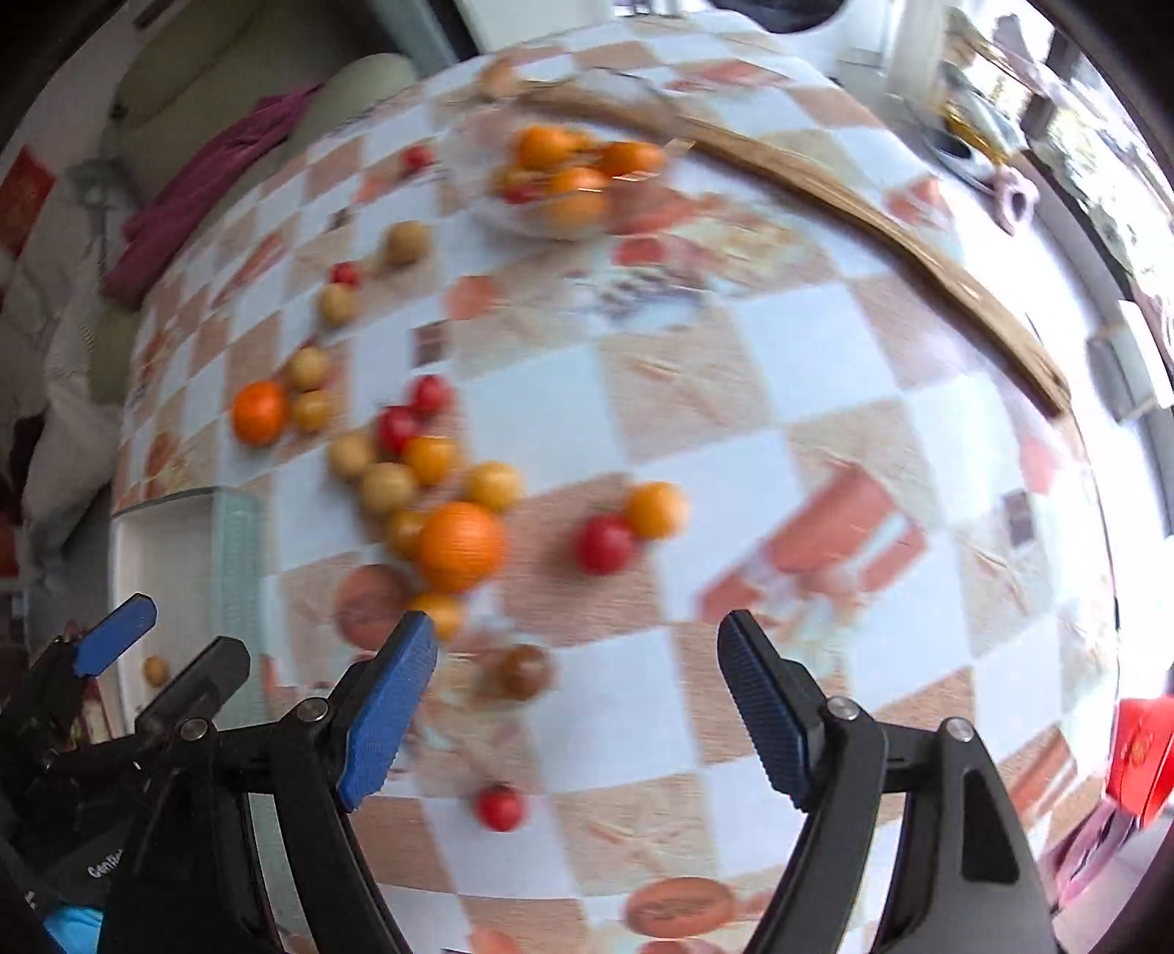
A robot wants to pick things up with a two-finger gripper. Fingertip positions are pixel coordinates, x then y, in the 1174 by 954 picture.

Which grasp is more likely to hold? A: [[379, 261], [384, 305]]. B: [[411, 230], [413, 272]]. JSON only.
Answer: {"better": "B", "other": "slips"}

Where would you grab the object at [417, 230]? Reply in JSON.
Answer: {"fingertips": [[372, 273], [456, 228]]}

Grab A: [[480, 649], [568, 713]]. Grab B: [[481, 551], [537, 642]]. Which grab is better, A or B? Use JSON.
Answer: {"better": "A", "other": "finger_hits_object"}

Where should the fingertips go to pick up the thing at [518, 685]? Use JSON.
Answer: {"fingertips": [[502, 622], [561, 713]]}

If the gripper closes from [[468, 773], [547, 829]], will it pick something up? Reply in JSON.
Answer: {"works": true}

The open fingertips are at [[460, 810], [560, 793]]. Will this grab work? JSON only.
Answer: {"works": true}

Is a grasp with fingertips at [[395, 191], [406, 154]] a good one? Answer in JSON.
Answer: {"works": false, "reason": "slips"}

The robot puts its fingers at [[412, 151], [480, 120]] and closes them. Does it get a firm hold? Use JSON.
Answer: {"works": false, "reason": "misses"}

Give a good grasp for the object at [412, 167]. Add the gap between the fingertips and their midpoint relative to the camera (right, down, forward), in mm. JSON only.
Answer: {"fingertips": [[397, 178], [444, 149]], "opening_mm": 40, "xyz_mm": [-112, -244, 244]}

